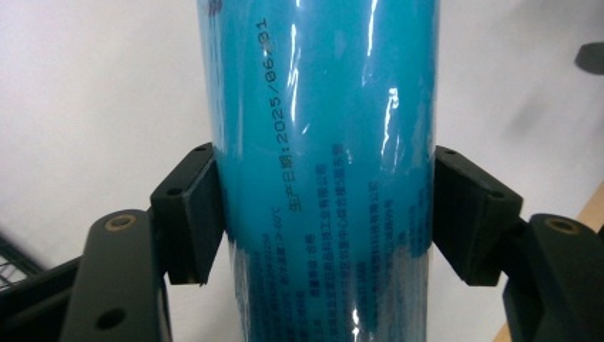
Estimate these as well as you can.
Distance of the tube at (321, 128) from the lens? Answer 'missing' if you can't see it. 6.5 cm.
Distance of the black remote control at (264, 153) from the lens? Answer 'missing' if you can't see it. missing
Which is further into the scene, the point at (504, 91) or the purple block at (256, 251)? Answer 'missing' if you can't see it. missing
